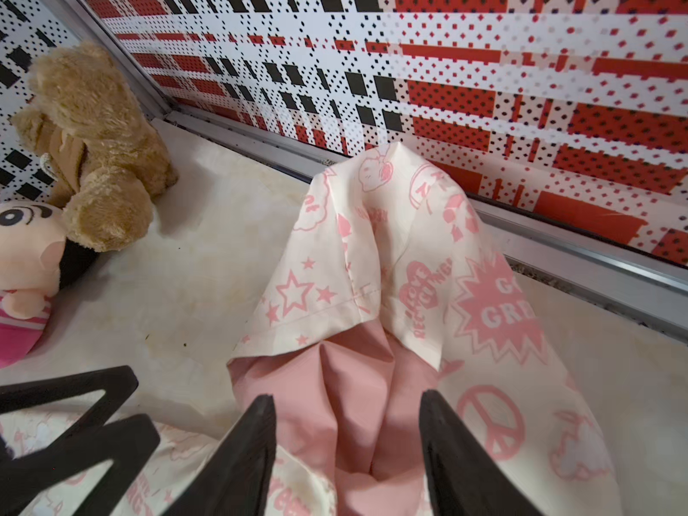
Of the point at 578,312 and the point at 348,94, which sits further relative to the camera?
the point at 348,94

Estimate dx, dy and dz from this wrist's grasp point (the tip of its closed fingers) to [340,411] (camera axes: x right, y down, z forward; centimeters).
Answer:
(-0.2, 4.1, 8.8)

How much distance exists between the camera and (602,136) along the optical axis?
18.0cm

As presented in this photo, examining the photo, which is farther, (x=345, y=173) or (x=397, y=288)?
(x=397, y=288)

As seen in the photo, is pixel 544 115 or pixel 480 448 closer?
pixel 480 448

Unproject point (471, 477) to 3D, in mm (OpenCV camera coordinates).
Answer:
(28, 44, 63)

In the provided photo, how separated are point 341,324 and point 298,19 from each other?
0.763ft

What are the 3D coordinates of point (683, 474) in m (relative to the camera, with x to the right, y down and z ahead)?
(0.172, 0.103, 0.148)

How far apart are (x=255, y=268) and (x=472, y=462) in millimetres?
254

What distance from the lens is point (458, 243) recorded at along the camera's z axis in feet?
0.537

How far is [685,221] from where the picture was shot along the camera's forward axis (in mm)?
191

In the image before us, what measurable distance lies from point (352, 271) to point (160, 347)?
222 mm

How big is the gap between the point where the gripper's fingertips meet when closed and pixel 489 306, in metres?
0.095

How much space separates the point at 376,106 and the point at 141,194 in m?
0.263

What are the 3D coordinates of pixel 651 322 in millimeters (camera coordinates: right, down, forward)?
(205, 40, 193)

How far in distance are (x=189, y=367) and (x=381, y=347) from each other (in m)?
0.182

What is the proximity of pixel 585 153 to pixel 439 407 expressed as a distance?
205 mm

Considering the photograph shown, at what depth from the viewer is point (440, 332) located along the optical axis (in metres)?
0.188

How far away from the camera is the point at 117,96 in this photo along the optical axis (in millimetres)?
256

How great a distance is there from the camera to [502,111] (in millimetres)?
205

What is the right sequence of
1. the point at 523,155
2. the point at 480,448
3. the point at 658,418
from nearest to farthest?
1. the point at 480,448
2. the point at 658,418
3. the point at 523,155

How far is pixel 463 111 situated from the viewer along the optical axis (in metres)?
0.223

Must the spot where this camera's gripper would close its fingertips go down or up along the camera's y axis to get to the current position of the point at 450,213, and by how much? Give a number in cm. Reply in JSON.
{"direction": "up", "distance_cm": 7.4}

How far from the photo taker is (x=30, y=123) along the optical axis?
0.357m

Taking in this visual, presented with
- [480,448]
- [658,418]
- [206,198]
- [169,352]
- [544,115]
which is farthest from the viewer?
[206,198]

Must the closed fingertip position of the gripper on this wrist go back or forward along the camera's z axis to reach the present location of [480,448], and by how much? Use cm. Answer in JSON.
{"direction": "back", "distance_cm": 2.5}

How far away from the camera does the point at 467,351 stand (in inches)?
5.75
